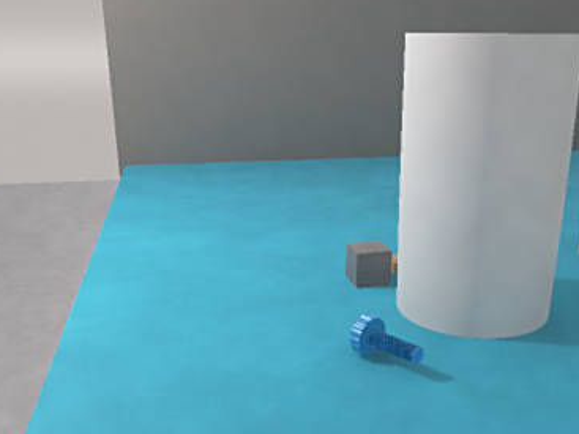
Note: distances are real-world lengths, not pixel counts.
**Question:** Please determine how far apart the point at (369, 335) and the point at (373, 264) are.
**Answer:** 0.14 m

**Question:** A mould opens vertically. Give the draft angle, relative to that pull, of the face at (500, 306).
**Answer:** 1°

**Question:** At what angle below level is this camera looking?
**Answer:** 15°

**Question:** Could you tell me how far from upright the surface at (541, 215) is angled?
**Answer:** 1°

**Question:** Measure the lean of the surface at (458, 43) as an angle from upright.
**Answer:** 0°

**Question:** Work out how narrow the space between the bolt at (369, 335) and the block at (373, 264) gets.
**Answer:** 0.12 m

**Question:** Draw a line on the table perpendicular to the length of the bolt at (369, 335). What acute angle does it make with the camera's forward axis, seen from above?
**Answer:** 49°

